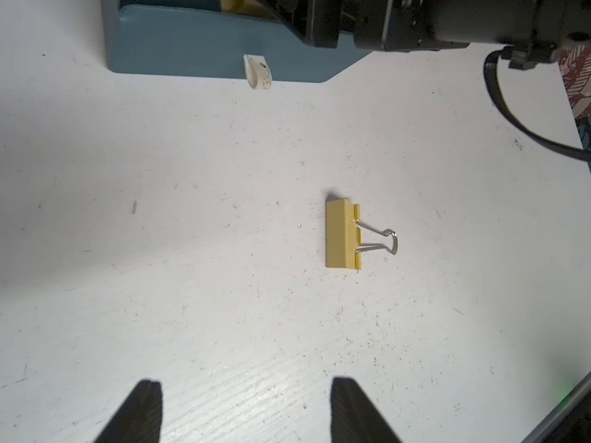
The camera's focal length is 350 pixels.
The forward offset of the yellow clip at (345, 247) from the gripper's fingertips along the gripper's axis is 0.16 m.
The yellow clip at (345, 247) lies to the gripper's right.
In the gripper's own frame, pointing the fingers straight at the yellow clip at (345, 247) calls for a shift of 0.07 m right and 0.07 m down.
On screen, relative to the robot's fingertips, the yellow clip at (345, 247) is higher.
